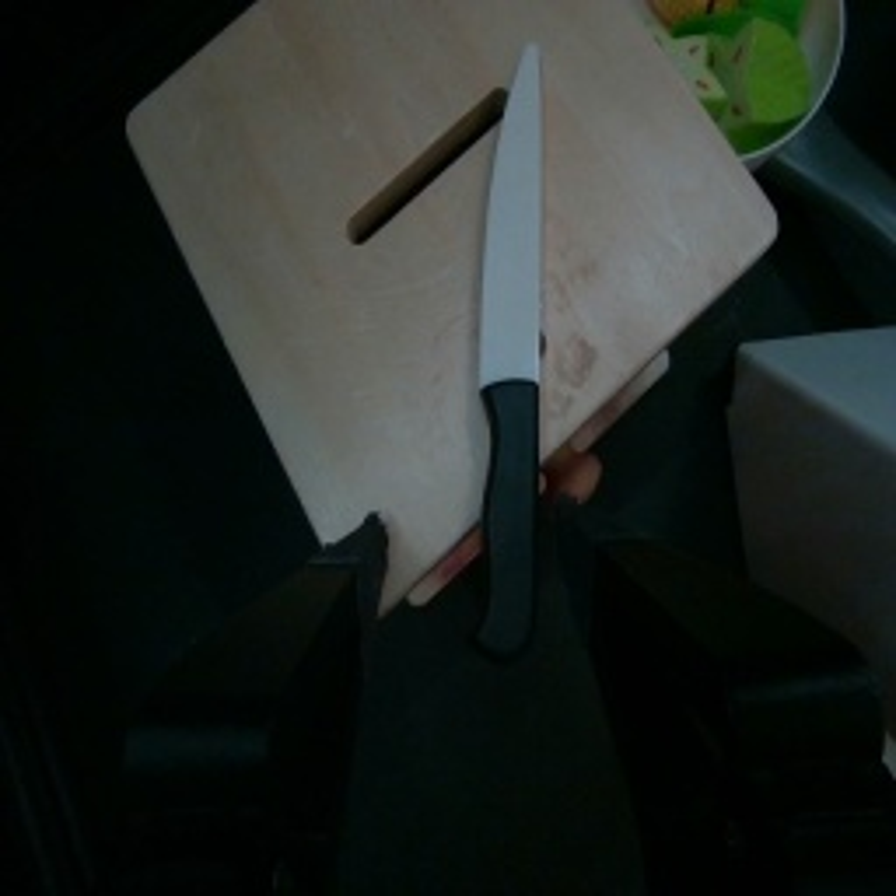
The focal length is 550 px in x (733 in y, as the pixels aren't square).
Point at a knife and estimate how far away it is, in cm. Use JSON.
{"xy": [512, 260], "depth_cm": 15.7}
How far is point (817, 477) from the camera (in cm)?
19.5
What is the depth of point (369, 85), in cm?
17.7
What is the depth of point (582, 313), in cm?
16.1
